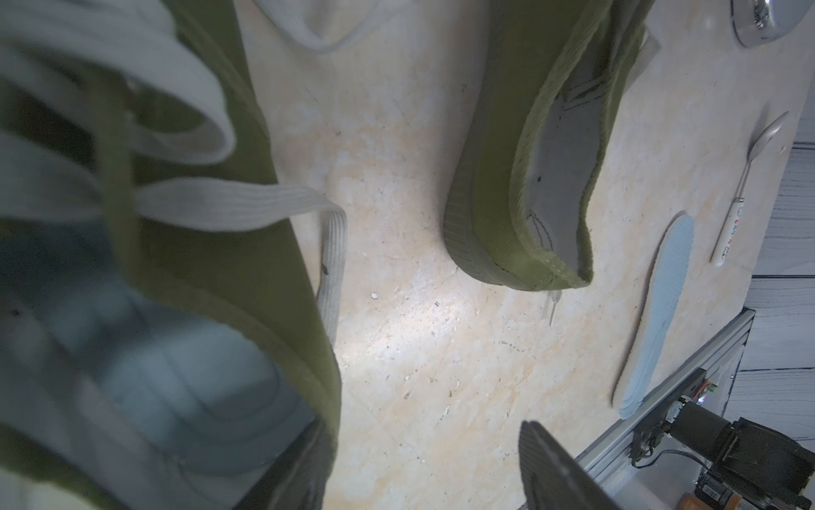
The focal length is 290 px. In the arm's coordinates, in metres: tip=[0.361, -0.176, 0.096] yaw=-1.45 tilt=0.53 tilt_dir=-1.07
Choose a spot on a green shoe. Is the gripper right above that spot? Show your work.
Green shoe: pixel (564, 46)
Where the gripper would land: (348, 326)
Offset right in the picture ≈ 0.062 m
Offset up in the picture ≈ 0.116 m
Picture right, in the arm's axes = (cos(yaw), sin(yaw)) = (cos(-1.45), sin(-1.45)) = (0.121, -0.993)
Picture up, in the arm's axes = (-sin(yaw), cos(yaw)) = (0.993, 0.121)
Move = offset right × picture right + offset up × picture up = 0.062 × (0.121, -0.993) + 0.116 × (0.993, 0.121) = (0.123, -0.048) m
Goal = tip + move = (0.361, -0.176) + (0.123, -0.048) = (0.484, -0.224) m
Length of the move = √(0.123² + (-0.048)²) = 0.132 m
Lined up (within 0.02 m)? 0.132 ≥ 0.02, so no
